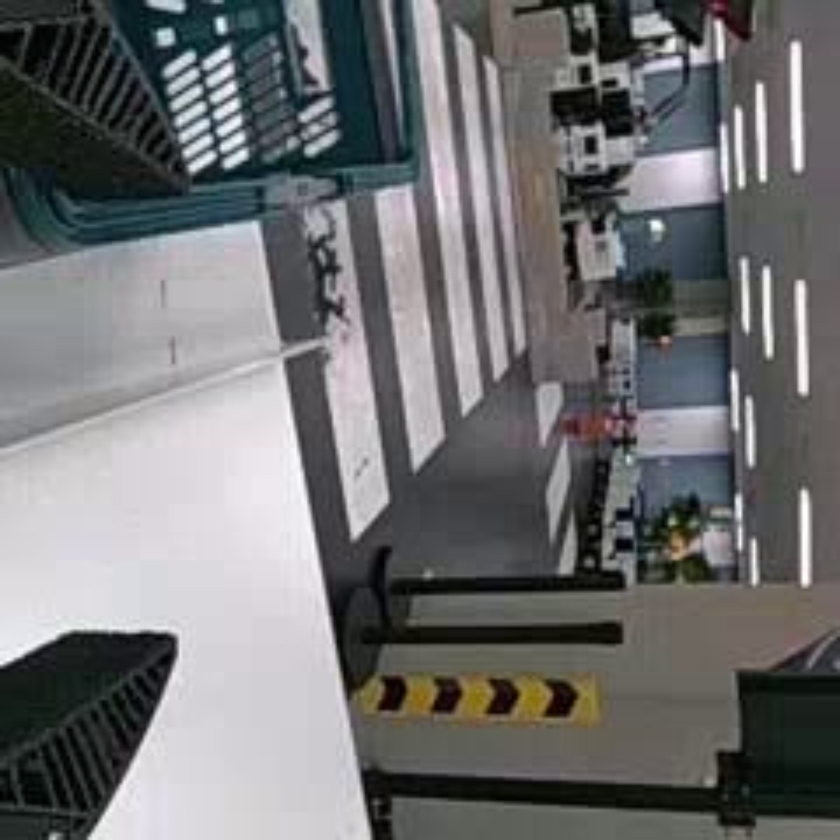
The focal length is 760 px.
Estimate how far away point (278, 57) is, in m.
0.427
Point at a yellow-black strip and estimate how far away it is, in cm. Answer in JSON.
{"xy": [474, 698], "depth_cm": 244.3}
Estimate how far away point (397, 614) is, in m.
2.923
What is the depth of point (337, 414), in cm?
254.2
